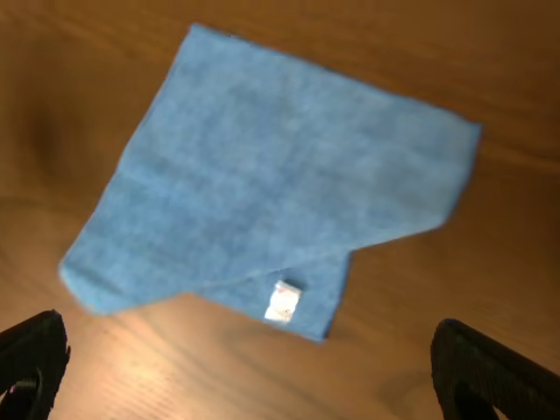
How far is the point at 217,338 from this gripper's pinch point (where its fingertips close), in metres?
0.257

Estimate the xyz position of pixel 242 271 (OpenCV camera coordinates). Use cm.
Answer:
(-3.5, 5.5, 33.9)

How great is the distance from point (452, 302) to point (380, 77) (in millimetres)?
208

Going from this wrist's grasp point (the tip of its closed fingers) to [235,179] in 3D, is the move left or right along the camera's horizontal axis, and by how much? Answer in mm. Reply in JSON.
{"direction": "left", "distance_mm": 34}

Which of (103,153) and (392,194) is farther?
(103,153)

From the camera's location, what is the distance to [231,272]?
33.9cm

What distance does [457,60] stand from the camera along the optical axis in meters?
0.357

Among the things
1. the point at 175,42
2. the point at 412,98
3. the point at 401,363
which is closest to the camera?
the point at 401,363

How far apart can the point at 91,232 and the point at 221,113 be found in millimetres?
174

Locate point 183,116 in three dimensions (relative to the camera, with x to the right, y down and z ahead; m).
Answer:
(-0.097, -0.094, 0.373)

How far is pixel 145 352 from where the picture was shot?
0.337 m

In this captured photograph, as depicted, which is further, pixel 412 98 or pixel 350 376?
pixel 412 98

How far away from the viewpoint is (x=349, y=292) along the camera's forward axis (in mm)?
330

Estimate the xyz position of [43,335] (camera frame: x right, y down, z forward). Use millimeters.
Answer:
(-53, 28, 81)

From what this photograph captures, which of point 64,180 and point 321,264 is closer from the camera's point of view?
point 321,264

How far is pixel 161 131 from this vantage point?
37.2 centimetres

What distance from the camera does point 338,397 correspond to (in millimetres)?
316

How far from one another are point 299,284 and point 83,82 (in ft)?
1.032

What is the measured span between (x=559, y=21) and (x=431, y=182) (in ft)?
0.605

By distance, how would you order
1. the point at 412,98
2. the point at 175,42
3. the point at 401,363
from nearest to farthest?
the point at 401,363
the point at 412,98
the point at 175,42

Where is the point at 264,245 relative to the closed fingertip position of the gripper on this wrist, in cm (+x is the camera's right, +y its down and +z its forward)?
(-0.6, -0.2, 24.6)

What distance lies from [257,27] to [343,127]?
0.140 metres

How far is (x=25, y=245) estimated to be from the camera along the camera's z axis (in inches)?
14.52

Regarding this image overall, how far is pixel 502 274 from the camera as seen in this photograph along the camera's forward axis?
32.1 centimetres

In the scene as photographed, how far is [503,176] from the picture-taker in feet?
1.098

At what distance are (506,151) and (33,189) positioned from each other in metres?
0.457

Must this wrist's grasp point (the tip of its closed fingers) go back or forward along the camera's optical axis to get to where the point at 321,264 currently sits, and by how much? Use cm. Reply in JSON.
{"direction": "forward", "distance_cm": 24.1}
